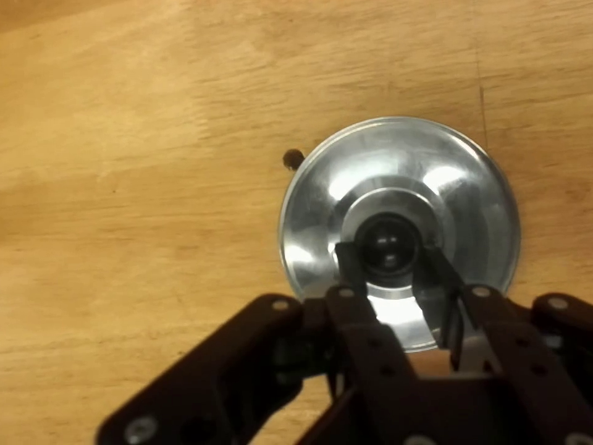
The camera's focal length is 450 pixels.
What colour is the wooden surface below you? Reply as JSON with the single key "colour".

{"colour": "light brown"}

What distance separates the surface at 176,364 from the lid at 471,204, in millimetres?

distance from the surface at 176,364 to the lid at 471,204 is roughly 120 mm

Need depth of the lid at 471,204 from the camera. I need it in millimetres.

The camera depth at the lid at 471,204 is 167 mm.

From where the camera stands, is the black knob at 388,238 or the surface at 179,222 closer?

Checking the black knob at 388,238 against the surface at 179,222, the one with less depth is the black knob at 388,238.

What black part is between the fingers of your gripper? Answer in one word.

Knob

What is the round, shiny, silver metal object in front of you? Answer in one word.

Lid

